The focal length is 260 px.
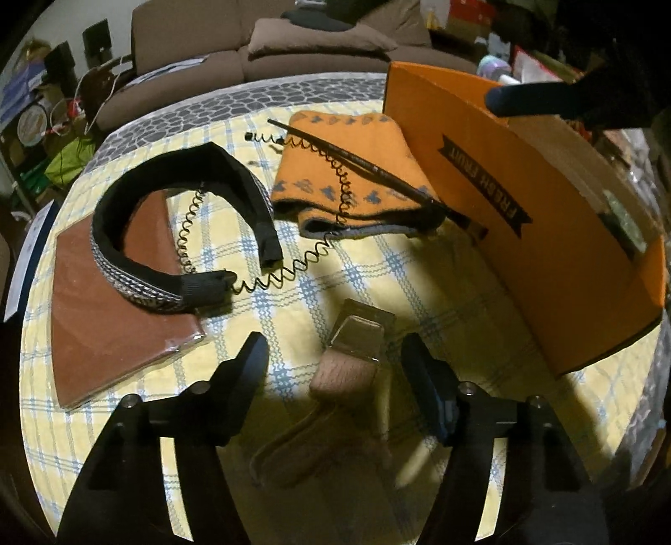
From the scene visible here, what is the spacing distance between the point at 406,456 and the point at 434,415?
53mm

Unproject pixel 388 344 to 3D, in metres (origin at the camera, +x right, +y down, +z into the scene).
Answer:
(0.029, 0.040, 0.132)

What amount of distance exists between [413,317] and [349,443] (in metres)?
0.077

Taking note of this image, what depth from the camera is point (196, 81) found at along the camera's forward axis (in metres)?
0.623

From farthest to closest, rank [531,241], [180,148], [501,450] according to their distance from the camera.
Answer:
[180,148]
[531,241]
[501,450]

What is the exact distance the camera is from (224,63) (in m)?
0.645

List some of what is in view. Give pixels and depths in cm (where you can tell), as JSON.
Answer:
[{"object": "black coiled cord", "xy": [269, 281]}, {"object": "brown notebook", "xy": [105, 319]}, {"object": "yellow checked tablecloth", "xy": [378, 268], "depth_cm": 16.0}, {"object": "folded orange cloth", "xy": [352, 176], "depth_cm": 18.1}]

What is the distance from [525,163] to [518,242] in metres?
0.053

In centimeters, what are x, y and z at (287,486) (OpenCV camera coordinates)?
(-2.2, 10.2, 8.9)

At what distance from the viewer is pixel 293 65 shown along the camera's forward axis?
704mm

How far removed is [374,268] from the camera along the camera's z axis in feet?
0.525

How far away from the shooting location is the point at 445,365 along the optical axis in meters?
0.088

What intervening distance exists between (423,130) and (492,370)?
192 millimetres

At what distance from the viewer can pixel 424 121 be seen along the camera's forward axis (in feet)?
0.604

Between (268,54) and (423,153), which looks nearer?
(423,153)

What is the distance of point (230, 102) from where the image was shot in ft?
1.108

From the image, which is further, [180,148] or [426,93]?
[180,148]

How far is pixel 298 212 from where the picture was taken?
172 mm
